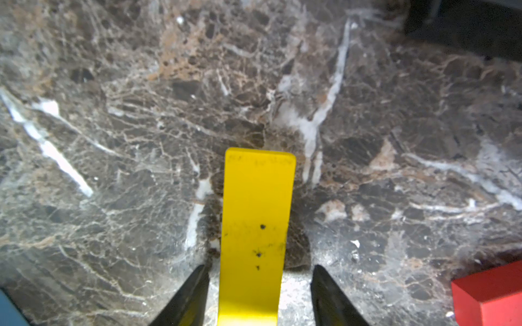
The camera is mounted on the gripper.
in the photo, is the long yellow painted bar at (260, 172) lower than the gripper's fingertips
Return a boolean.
False
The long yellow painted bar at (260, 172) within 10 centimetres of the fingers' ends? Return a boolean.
True
